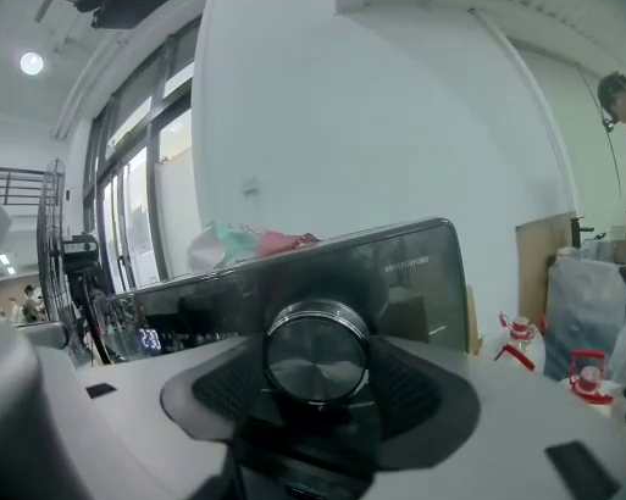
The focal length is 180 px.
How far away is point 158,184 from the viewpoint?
62.56 inches

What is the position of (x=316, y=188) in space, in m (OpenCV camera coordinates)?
(0.019, -0.316, 0.914)

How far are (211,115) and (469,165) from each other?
1.625 meters

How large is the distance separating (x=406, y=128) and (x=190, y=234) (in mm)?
1843

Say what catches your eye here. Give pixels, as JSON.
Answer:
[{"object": "wooden board", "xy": [533, 266]}]

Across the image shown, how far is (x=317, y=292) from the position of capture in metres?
0.097

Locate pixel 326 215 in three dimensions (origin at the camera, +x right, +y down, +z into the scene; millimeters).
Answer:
(68, -176, 918)

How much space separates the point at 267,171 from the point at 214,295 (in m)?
0.989

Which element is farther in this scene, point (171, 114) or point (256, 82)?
point (171, 114)

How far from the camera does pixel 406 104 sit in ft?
2.539

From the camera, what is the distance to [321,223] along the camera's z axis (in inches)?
36.48

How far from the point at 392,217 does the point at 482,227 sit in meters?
0.513

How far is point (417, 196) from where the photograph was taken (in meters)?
0.822

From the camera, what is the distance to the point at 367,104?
0.815 meters

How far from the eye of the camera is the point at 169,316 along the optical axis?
4.31 inches

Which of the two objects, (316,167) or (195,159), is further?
(195,159)

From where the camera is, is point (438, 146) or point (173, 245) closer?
point (438, 146)

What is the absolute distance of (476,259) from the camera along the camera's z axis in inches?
30.70
